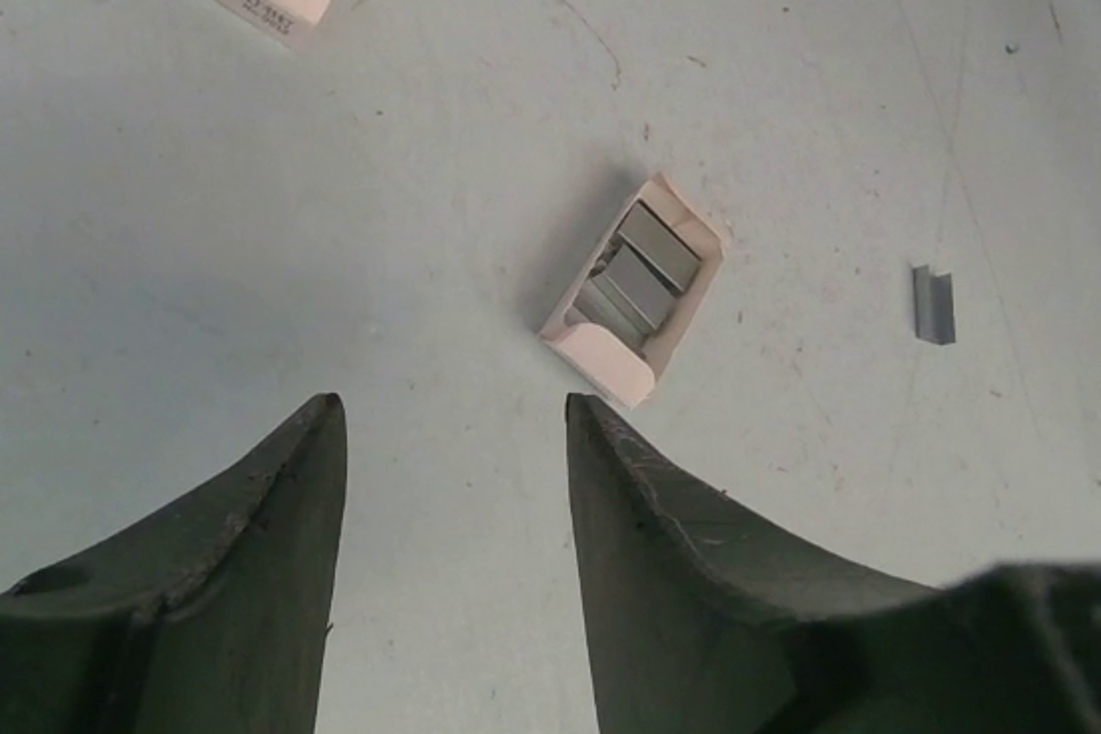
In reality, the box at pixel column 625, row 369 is 33 mm wide.
